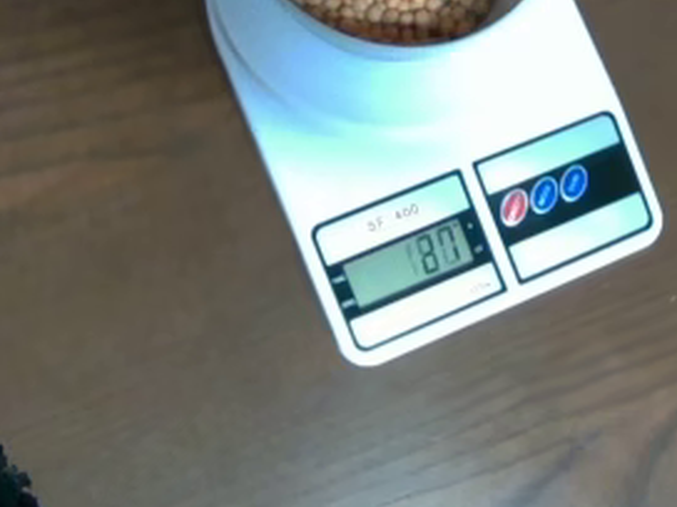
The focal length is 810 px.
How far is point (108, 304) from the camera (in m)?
0.332
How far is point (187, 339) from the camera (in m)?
0.334
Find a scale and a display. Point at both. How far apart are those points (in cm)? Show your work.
Scale: at (456, 172), depth ≈ 34.0 cm
Display: at (429, 254), depth ≈ 33.8 cm
Gap in the image plane ≈ 3.6 cm
Depth gap = 34.0 − 33.8 = 0.2 cm
Distance = √(gap in the image plane² + depth gap²) = √(3.6² + 0.2²) = 3.6 cm
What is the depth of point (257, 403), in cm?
33.5
